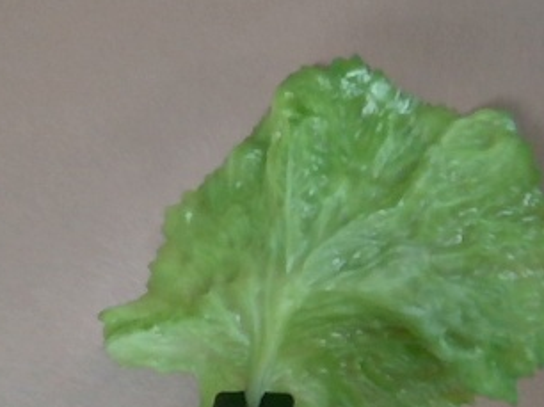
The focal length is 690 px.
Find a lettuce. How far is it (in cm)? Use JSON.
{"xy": [370, 267], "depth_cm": 17.7}
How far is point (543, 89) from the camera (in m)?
0.208
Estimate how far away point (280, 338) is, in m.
0.176
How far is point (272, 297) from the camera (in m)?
0.178
